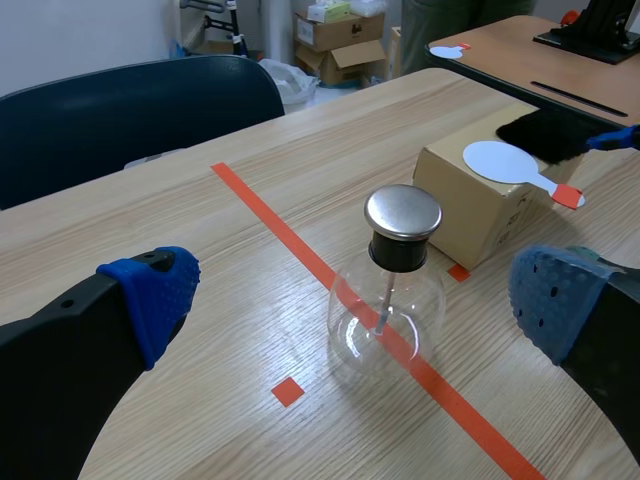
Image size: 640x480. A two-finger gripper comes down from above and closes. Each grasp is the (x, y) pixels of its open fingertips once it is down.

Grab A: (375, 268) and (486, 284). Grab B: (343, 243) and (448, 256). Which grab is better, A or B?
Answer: B

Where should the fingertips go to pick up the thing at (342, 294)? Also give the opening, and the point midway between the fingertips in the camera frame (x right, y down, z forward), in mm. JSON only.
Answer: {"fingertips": [[347, 251], [450, 251]], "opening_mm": 69, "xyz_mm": [50, 2, 259]}

